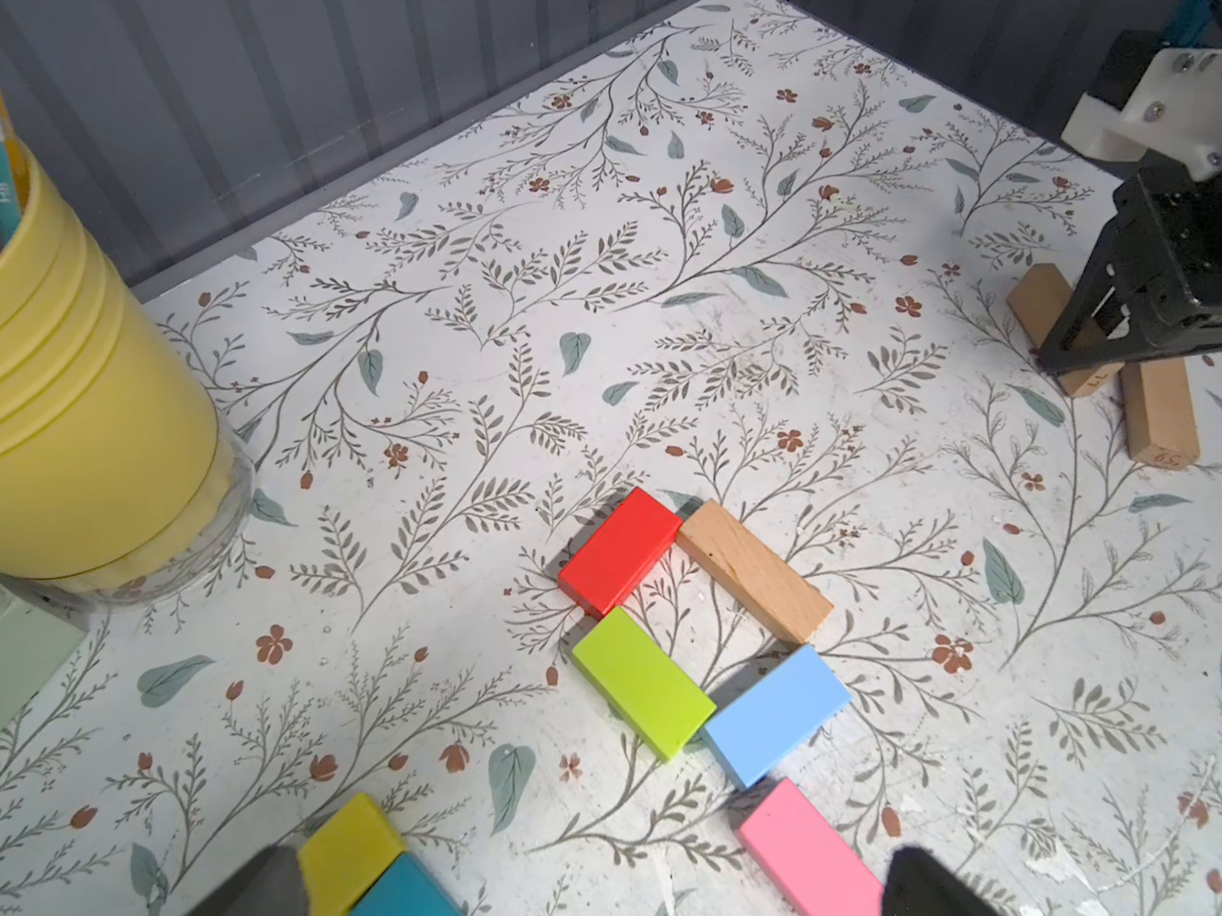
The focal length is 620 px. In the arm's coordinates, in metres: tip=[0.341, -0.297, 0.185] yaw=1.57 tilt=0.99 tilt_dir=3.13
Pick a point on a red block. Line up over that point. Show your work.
Red block: pixel (621, 548)
Where the gripper would land: (584, 893)
Gap right in the picture ~ 0.017 m
Gap up in the picture ~ 0.134 m
Picture right, in the arm's axes = (cos(yaw), sin(yaw)) = (cos(1.57), sin(1.57)) = (0.001, 1.000)
Picture up, in the arm's axes = (-sin(yaw), cos(yaw)) = (-1.000, 0.001)
Move = gap right * picture right + gap up * picture up = 0.017 * (0.001, 1.000) + 0.134 * (-1.000, 0.001) = (-0.134, 0.017) m
New position = tip + move = (0.341, -0.297) + (-0.134, 0.017) = (0.207, -0.280) m
Distance to move = sqrt((-0.134)**2 + 0.017**2) = 0.135 m
Lined up to begin with (within 0.02 m)? 0.135 >= 0.02, so no
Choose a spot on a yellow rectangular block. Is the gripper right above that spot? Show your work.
Yellow rectangular block: pixel (348, 859)
Where the gripper would land: (584, 893)
Gap right in the picture ~ -0.090 m
Gap up in the picture ~ 0.011 m
Picture right, in the arm's axes = (cos(yaw), sin(yaw)) = (cos(1.57), sin(1.57)) = (0.001, 1.000)
Picture up, in the arm's axes = (-sin(yaw), cos(yaw)) = (-1.000, 0.001)
Move = gap right * picture right + gap up * picture up = -0.090 * (0.001, 1.000) + 0.011 * (-1.000, 0.001) = (-0.011, -0.090) m
New position = tip + move = (0.341, -0.297) + (-0.011, -0.090) = (0.330, -0.387) m
Distance to move = sqrt((-0.011)**2 + (-0.090)**2) = 0.091 m
Lined up (within 0.02 m)? 0.091 >= 0.02, so no
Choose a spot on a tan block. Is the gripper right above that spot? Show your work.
Tan block: pixel (754, 570)
Where the gripper would land: (584, 893)
Gap right in the picture ~ 0.080 m
Gap up in the picture ~ 0.124 m
Picture right, in the arm's axes = (cos(yaw), sin(yaw)) = (cos(1.57), sin(1.57)) = (0.001, 1.000)
Picture up, in the arm's axes = (-sin(yaw), cos(yaw)) = (-1.000, 0.001)
Move = gap right * picture right + gap up * picture up = 0.080 * (0.001, 1.000) + 0.124 * (-1.000, 0.001) = (-0.124, 0.080) m
New position = tip + move = (0.341, -0.297) + (-0.124, 0.080) = (0.217, -0.217) m
Distance to move = sqrt((-0.124)**2 + 0.080**2) = 0.148 m
Lined up (within 0.02 m)? 0.148 >= 0.02, so no
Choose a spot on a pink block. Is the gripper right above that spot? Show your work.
Pink block: pixel (812, 873)
Where the gripper would land: (584, 893)
Gap right in the picture ~ 0.087 m
Gap up in the picture ~ 0.006 m
Picture right, in the arm's axes = (cos(yaw), sin(yaw)) = (cos(1.57), sin(1.57)) = (0.001, 1.000)
Picture up, in the arm's axes = (-sin(yaw), cos(yaw)) = (-1.000, 0.001)
Move = gap right * picture right + gap up * picture up = 0.087 * (0.001, 1.000) + 0.006 * (-1.000, 0.001) = (-0.006, 0.087) m
New position = tip + move = (0.341, -0.297) + (-0.006, 0.087) = (0.335, -0.210) m
Distance to move = sqrt((-0.006)**2 + 0.087**2) = 0.087 m
Lined up (within 0.02 m)? 0.087 >= 0.02, so no
